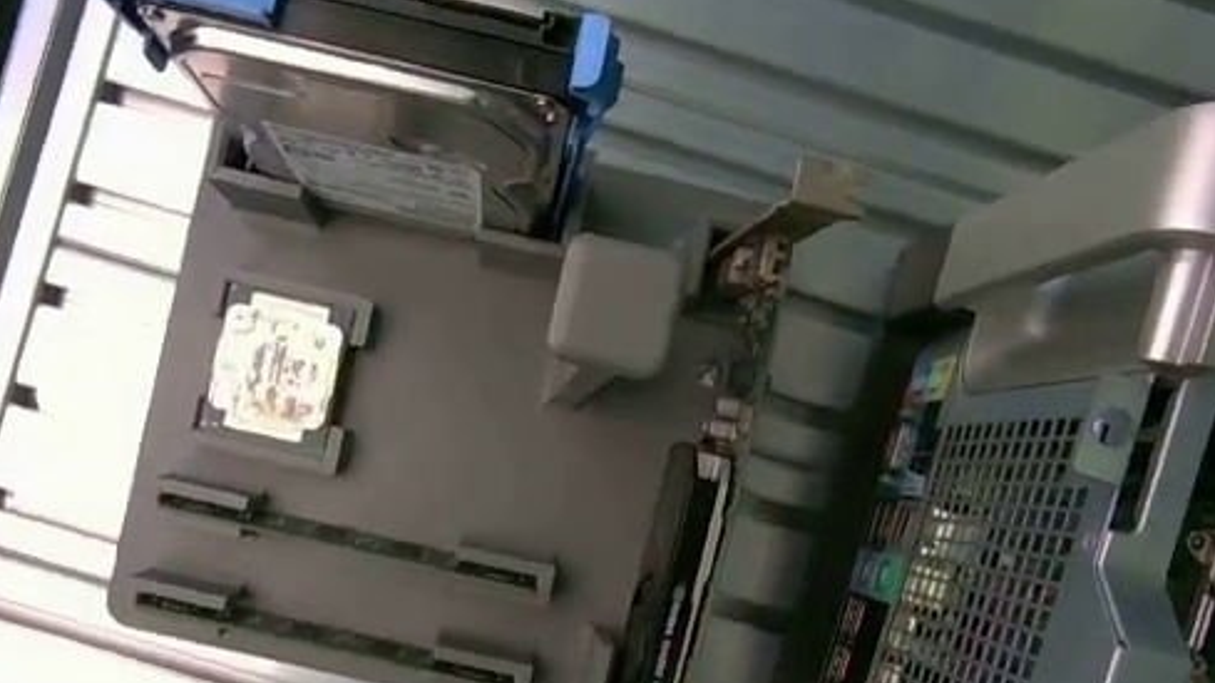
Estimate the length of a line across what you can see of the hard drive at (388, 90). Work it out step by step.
Real span ~ 11.0 cm
Opposite edges: (135, 23), (584, 143)
Apparent span = sqrt((584 - 135)**2 + (143 - 23)**2) = 465 px
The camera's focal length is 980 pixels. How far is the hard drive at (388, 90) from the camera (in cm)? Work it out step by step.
Distance = focal length * real span / apparent span = 980 * 11.0 / 465 = 23.2 cm
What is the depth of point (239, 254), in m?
0.362
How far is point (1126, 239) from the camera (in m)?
0.221
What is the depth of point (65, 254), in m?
0.370
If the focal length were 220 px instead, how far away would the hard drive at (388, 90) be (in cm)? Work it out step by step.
Distance = focal length * real span / apparent span = 220 * 11.0 / 465 = 5.2 cm
